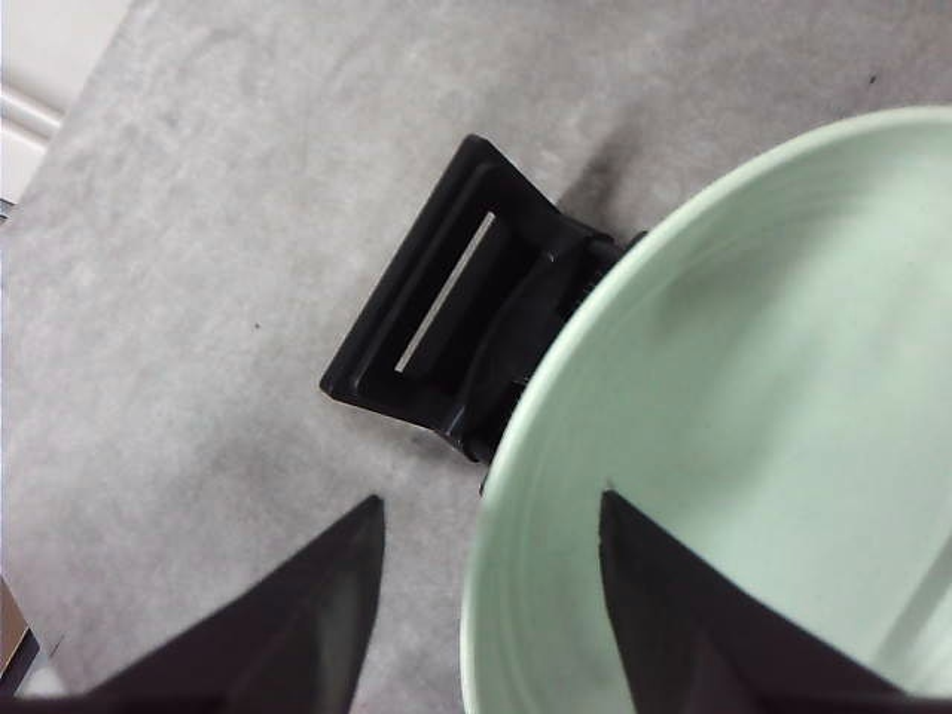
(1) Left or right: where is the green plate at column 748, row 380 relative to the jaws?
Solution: Right
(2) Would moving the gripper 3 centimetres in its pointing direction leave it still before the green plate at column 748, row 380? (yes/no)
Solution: Yes
